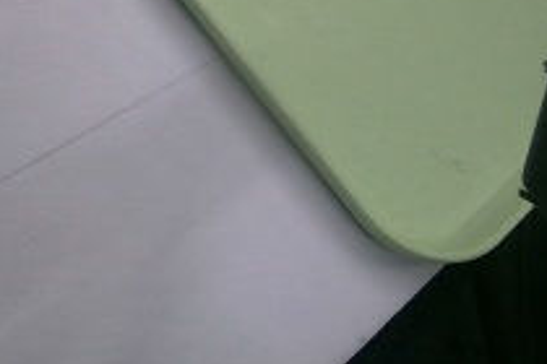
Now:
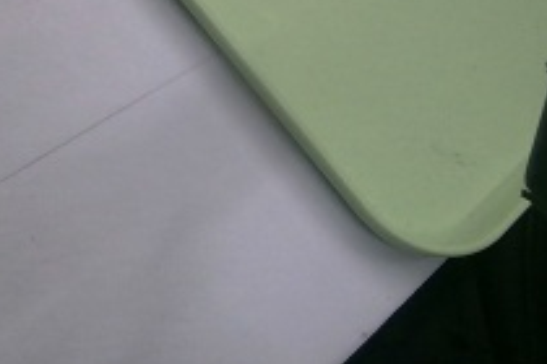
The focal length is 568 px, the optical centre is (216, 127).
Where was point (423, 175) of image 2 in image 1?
[422, 181]
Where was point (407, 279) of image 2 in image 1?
[405, 284]
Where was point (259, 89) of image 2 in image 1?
[261, 93]
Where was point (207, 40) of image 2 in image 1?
[209, 43]
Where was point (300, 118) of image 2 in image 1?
[302, 122]
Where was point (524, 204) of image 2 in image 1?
[523, 209]
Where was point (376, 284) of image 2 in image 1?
[374, 289]
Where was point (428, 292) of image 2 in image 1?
[426, 298]
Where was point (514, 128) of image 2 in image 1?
[512, 136]
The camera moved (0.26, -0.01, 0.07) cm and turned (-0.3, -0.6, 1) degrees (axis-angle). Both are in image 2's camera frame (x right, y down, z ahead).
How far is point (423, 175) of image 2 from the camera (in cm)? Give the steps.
Same point in image 1: (422, 181)
Lens distortion: small
Without the rotation = (422, 181) rotated by (0.3, 0.6, -1) degrees = (430, 175)
Shift in x = 430 - 423 = 7 px, too small to triangulate
Depth ≈ 20.5 cm
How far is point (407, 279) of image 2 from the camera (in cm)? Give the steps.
Same point in image 1: (405, 284)
Lens distortion: small
Without the rotation = (405, 284) rotated by (0.3, 0.6, -1) degrees = (414, 278)
Shift in x = 414 - 407 = 7 px, too small to triangulate
Depth ≈ 19.1 cm
